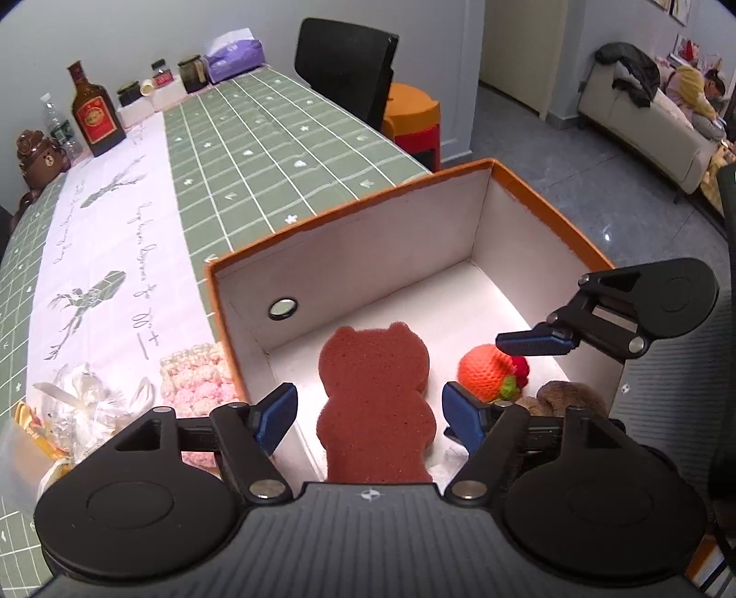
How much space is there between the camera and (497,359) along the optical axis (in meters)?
0.224

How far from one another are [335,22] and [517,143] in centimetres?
154.2

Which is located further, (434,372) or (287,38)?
(287,38)

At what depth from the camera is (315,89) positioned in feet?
2.103

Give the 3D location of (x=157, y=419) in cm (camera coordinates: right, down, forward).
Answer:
(-6.1, 3.3, 8.2)

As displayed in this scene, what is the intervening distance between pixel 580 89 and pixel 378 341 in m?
2.463

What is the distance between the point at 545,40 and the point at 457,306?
7.737 feet

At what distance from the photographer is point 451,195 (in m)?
0.236

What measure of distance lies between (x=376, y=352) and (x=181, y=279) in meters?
0.235

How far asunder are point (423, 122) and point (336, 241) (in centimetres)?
81.3

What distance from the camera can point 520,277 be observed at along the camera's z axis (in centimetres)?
26.2

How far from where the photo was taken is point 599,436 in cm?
7.4

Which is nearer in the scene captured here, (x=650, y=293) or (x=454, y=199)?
(x=650, y=293)

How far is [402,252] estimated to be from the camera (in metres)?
0.262

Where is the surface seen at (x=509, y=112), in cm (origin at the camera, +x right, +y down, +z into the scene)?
(96.5, -134.5, 195.0)

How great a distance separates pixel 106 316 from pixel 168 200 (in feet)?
0.631

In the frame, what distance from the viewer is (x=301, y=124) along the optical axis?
48.7 centimetres

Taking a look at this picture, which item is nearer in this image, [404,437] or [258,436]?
[258,436]

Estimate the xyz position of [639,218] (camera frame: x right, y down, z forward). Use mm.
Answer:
(1442, -473, 1371)

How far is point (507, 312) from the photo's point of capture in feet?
0.939

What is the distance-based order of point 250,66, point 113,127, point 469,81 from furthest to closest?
1. point 469,81
2. point 250,66
3. point 113,127

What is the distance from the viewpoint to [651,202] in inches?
56.84

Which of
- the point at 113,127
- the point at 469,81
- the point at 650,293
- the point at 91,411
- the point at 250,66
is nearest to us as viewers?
the point at 650,293
